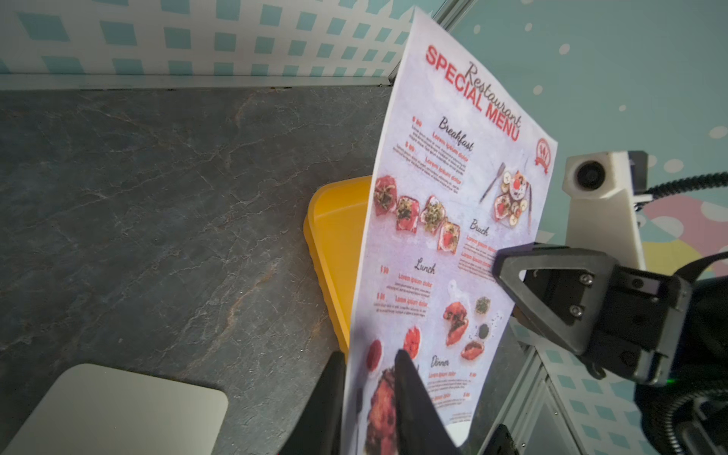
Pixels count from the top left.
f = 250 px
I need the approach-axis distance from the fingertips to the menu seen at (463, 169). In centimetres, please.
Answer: 6.3
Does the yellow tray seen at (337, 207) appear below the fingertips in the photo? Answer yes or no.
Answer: no
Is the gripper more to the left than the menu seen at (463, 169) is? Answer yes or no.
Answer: yes
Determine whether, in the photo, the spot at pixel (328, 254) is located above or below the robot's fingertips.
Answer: above
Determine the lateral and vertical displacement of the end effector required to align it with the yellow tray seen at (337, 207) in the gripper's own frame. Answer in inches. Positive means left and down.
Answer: 1.9, 3.5
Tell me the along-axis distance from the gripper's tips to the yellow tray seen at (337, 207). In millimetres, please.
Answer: 333
